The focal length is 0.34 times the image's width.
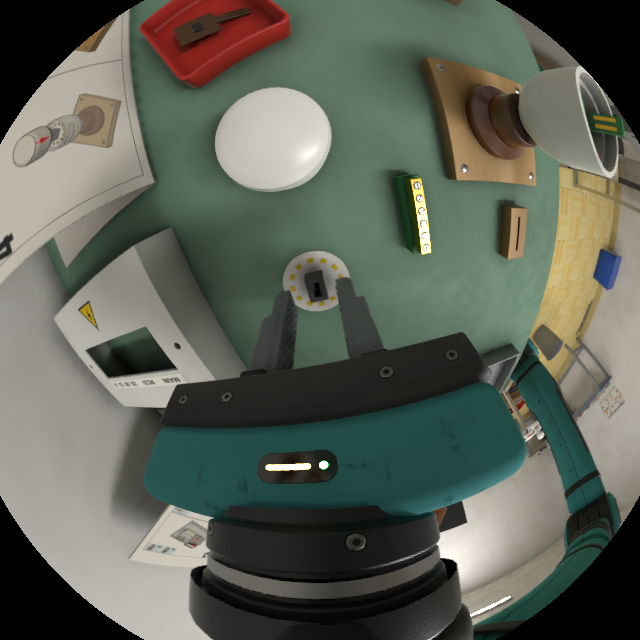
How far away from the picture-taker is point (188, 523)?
16.6 centimetres

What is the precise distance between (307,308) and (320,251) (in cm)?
5.0

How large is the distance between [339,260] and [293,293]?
1.76 inches

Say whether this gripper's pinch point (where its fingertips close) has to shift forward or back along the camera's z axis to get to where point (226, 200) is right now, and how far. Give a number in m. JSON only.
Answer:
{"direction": "back", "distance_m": 0.022}

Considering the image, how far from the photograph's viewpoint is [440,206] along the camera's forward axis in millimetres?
133

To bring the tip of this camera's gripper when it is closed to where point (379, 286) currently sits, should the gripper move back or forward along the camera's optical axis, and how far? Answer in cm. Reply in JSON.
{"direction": "forward", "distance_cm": 2.1}

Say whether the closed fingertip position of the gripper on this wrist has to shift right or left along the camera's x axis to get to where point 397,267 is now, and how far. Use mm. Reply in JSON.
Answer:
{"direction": "right", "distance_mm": 64}

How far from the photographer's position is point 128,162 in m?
0.084

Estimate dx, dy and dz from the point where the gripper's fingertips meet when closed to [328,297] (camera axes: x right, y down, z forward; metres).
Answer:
(0.009, 0.000, 0.011)

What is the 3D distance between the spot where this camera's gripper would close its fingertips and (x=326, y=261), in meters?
0.028

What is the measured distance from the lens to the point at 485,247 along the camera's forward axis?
150 millimetres

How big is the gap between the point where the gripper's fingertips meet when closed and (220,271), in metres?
0.080

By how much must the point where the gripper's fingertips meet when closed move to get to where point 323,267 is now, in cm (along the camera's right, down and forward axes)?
(0.6, -2.3, 0.9)

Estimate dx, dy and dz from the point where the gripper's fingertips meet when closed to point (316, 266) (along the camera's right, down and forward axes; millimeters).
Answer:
(0, -23, 8)

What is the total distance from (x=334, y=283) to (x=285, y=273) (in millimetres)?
38

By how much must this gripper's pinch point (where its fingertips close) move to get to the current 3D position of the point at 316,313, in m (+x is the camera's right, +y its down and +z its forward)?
(0.000, 0.011, 0.035)

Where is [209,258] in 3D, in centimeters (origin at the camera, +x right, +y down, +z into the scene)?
(-8.7, -4.8, 15.4)

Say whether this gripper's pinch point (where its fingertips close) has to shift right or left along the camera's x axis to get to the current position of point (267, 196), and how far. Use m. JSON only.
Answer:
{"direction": "left", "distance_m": 0.033}

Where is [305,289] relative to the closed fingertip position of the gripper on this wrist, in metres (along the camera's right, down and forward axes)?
(-0.008, -0.008, 0.019)

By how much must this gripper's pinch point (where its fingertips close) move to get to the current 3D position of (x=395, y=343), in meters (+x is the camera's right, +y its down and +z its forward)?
(0.078, 0.040, 0.058)
